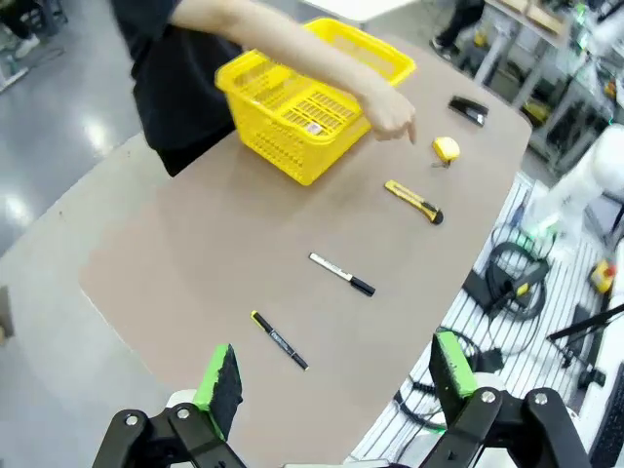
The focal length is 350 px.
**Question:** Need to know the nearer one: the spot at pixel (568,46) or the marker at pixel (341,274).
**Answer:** The marker at pixel (341,274), it seems.

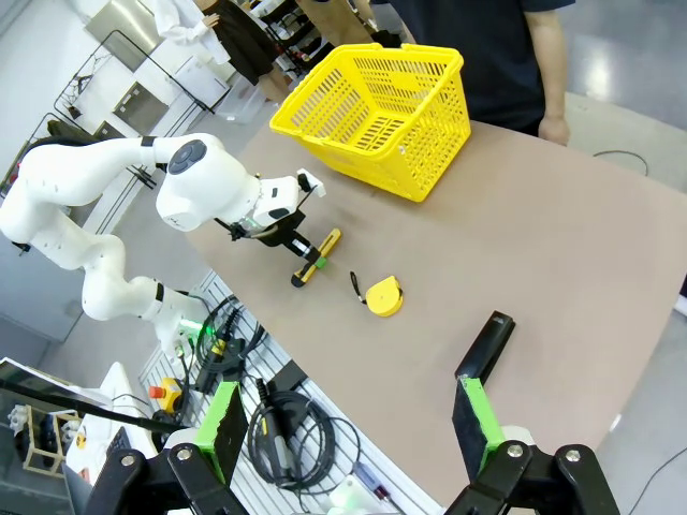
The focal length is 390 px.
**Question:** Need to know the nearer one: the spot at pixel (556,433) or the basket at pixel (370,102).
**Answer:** The spot at pixel (556,433), it seems.

